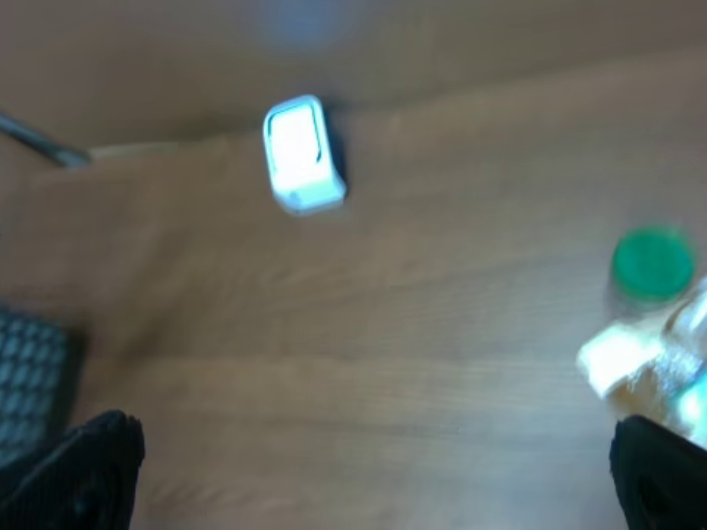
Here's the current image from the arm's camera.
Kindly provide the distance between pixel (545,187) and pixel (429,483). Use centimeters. 35.7
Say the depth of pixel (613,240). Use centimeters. 49.6
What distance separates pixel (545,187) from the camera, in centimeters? 54.9
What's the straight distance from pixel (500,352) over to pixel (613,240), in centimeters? 17.2
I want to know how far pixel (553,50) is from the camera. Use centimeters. 56.7
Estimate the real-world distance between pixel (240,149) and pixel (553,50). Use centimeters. 49.1
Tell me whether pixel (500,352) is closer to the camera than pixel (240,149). yes
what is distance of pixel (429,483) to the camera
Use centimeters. 49.8
